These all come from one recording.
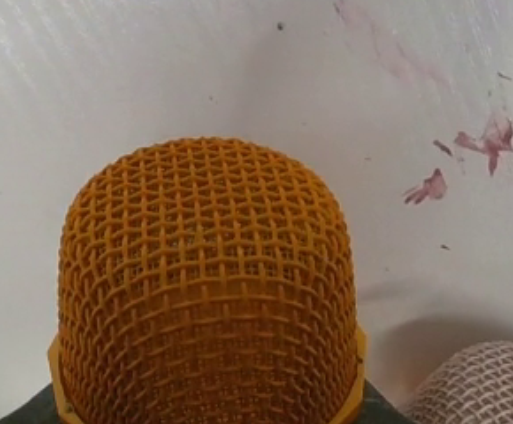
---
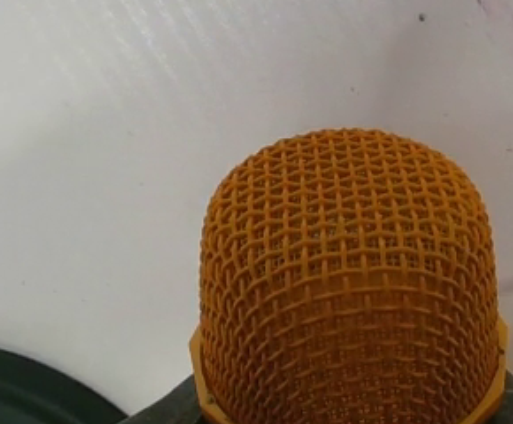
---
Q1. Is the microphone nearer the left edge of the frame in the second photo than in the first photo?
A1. no

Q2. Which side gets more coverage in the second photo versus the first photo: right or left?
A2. left

